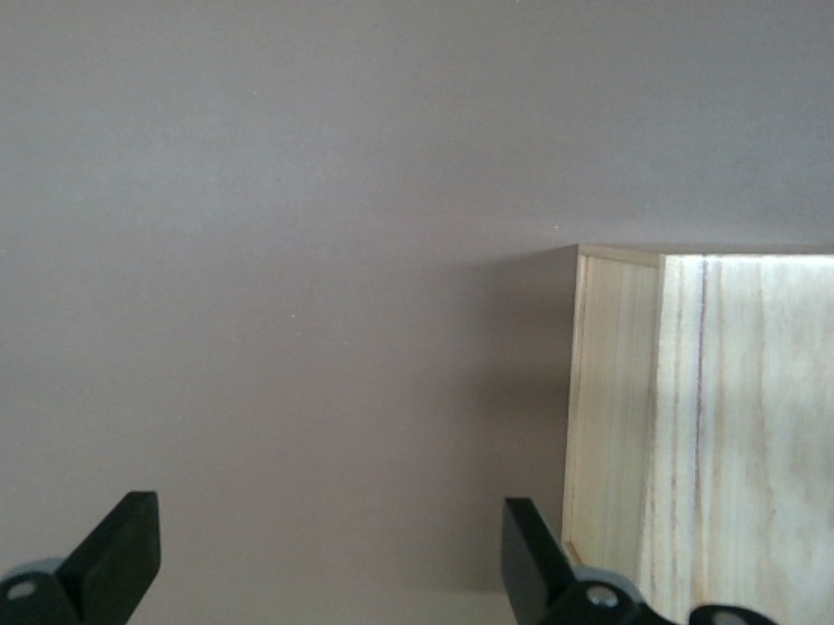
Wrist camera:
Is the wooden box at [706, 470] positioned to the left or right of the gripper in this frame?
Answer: Right.
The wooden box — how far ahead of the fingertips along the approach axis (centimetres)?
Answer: 26.5 cm.
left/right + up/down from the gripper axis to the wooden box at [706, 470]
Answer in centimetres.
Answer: Right: 26.4 cm, then down: 8.2 cm.
